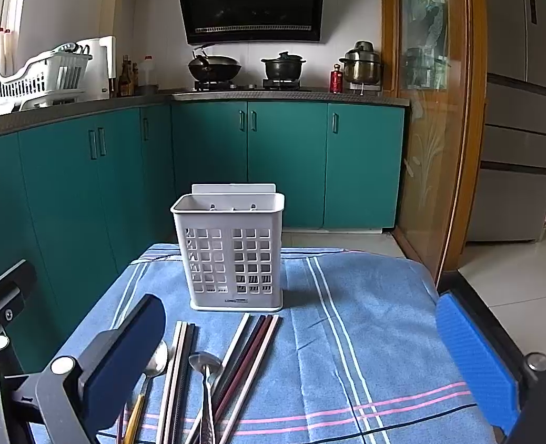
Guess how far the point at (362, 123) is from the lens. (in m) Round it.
1.60 m, roughly.
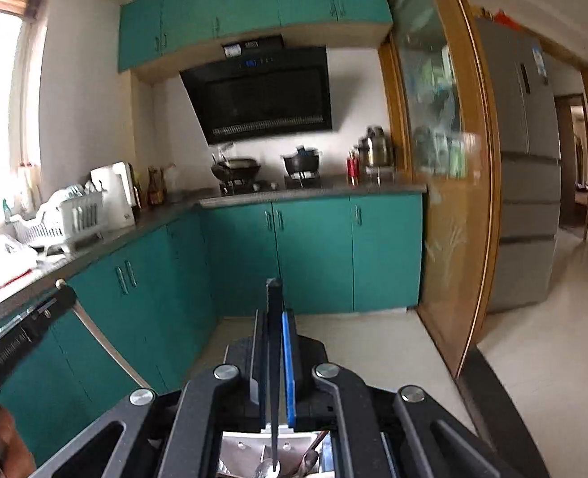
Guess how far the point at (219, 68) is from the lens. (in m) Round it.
1.39 m, roughly.
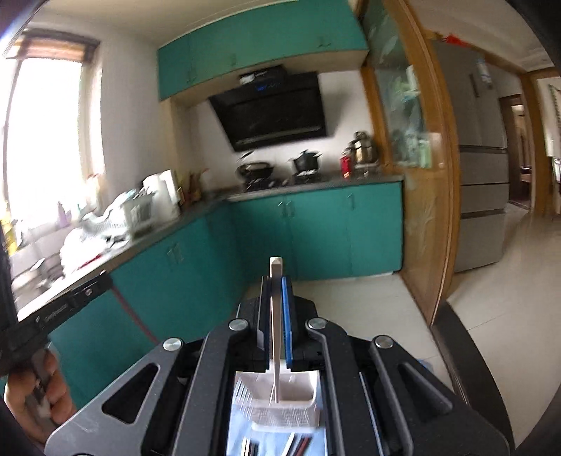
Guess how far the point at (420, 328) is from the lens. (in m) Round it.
0.95 m, roughly.
